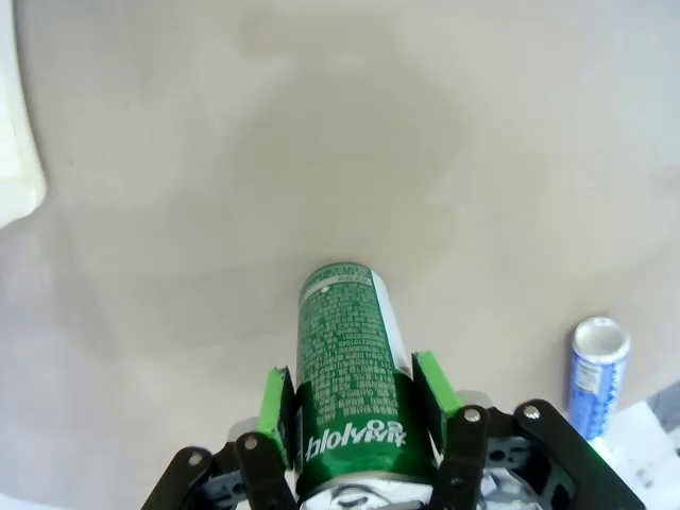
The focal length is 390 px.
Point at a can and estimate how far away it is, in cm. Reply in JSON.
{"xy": [364, 456], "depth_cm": 9.9}
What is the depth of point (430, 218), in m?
0.227
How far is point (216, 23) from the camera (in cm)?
16.3
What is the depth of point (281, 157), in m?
0.200
